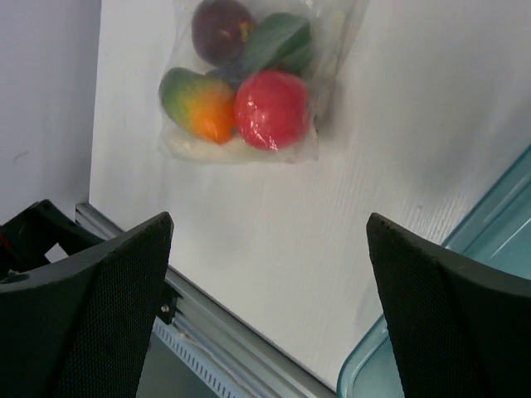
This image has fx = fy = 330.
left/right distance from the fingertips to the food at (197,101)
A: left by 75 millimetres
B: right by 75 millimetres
A: left by 75 millimetres

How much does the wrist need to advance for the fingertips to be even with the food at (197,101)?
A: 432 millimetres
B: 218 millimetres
B: 218 millimetres

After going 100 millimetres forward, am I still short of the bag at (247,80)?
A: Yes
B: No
A: Yes

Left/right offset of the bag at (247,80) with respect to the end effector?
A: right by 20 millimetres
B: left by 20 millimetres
B: left by 20 millimetres

